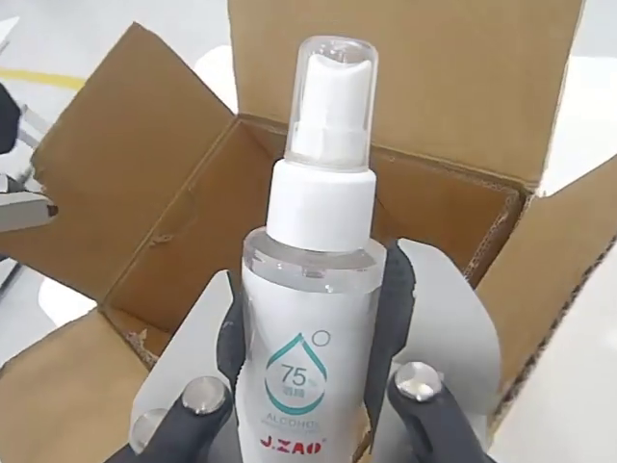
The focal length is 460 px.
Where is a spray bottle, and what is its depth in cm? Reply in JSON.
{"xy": [314, 267], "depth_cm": 11.0}
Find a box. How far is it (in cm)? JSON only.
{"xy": [155, 178], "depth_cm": 43.8}
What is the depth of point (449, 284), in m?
0.10
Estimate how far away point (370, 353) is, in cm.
12.1
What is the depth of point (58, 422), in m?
0.34
